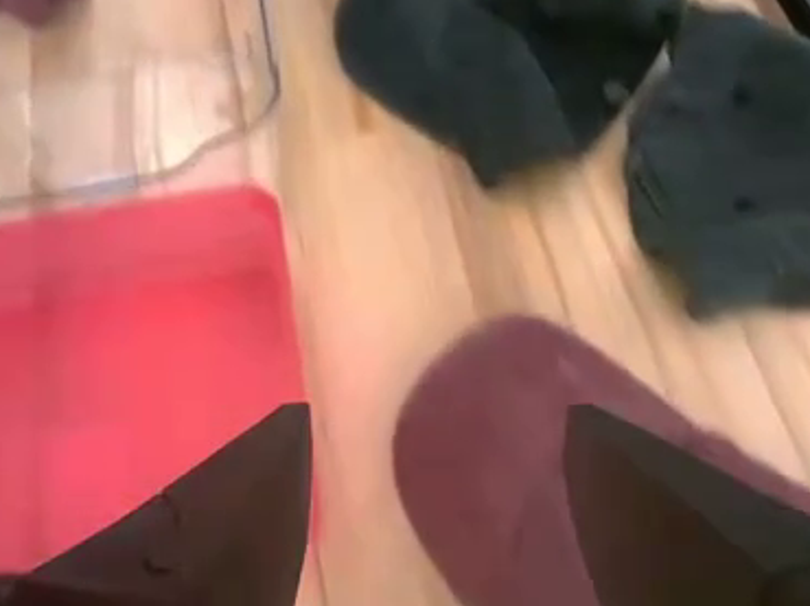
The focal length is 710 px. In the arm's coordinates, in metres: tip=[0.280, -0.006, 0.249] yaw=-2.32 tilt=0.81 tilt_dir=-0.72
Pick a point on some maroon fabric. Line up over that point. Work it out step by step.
Maroon fabric: pixel (478, 443)
Where the gripper would land: (413, 587)
Gap right in the image ≈ 0.032 m
Gap up in the image ≈ 0.061 m
Image right, in the arm's axes = (cos(yaw), sin(yaw)) = (cos(-2.32), sin(-2.32)) = (-0.681, -0.732)
Image up, in the arm's axes = (-sin(yaw), cos(yaw)) = (0.732, -0.681)
Move = gap right · image right + gap up · image up = 0.032 · (-0.681, -0.732) + 0.061 · (0.732, -0.681) = (0.023, -0.065) m
New position = tip + move = (0.280, -0.006) + (0.023, -0.065) = (0.303, -0.071) m
Length of the move = √(0.023² + (-0.065)²) = 0.069 m
Already lined up (within 0.02 m)? 0.069 ≥ 0.02, so no
